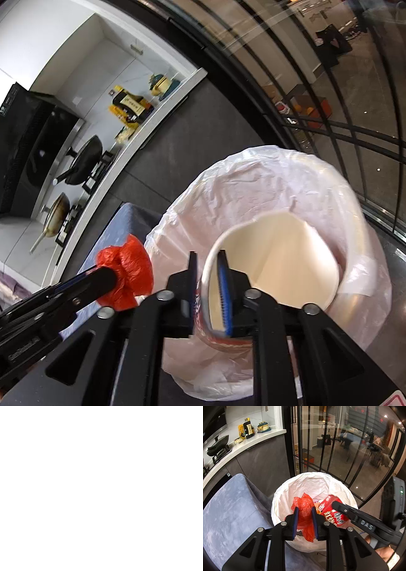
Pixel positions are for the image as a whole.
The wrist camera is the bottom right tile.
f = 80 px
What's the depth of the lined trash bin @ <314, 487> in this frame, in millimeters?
Roughly 320 millimeters.
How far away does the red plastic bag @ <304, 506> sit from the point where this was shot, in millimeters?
Roughly 118 millimeters.
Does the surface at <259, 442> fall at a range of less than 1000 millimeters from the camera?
Yes.
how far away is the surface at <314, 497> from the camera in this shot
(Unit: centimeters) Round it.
The depth is 36 centimeters.
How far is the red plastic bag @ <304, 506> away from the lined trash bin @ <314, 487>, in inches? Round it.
8 inches
